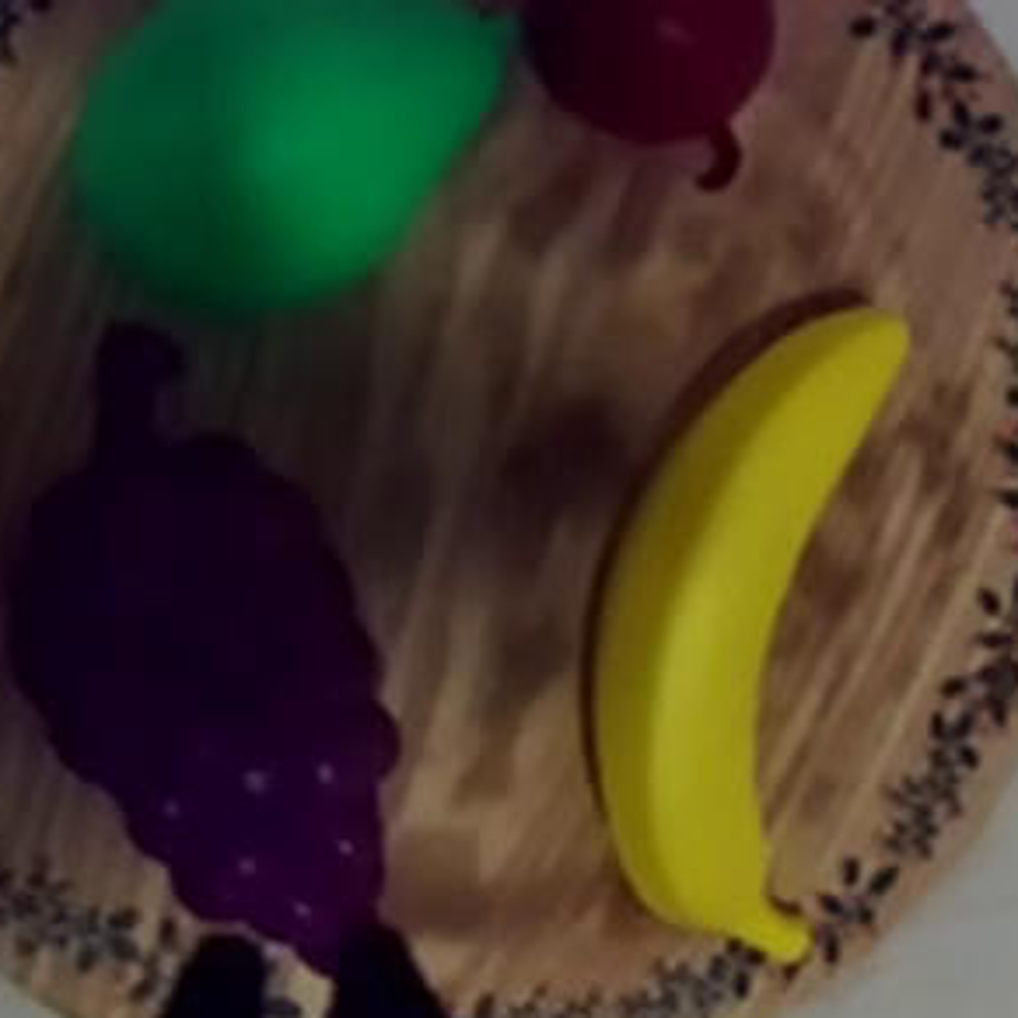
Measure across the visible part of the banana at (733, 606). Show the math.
Actual size ≈ 12.4 cm
Edge pixels: (681, 926), (777, 343)
Size in pixels = √((777 - 681)² + (926 - 343)²) = 591 px
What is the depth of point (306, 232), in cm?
21.9
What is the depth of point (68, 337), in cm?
25.6
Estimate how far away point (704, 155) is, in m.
0.268
